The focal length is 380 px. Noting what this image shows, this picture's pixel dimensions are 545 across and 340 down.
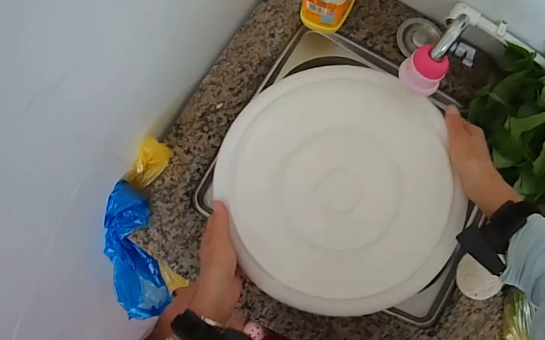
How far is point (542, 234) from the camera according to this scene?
13.02 inches

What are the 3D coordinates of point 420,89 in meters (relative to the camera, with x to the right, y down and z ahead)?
(0.166, -0.089, 0.402)

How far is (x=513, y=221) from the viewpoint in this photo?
0.353 metres

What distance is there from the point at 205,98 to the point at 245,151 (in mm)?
145

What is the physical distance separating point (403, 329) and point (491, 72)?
0.440 metres

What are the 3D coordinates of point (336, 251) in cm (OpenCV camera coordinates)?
(7.3, 9.9, 44.8)

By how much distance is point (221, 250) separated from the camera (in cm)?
45.3

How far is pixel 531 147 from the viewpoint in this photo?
1.523ft

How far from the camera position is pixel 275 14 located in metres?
0.594

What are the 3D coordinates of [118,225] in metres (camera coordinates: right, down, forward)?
(-0.234, 0.089, 0.544)

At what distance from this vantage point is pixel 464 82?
0.570 m

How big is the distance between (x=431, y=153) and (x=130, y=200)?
0.415 meters

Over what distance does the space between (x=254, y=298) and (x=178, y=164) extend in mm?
225

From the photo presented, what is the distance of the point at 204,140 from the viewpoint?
57.2 centimetres

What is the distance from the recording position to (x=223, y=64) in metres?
0.583

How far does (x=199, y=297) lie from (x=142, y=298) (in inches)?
9.83

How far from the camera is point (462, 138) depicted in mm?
424

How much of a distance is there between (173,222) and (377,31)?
444 millimetres
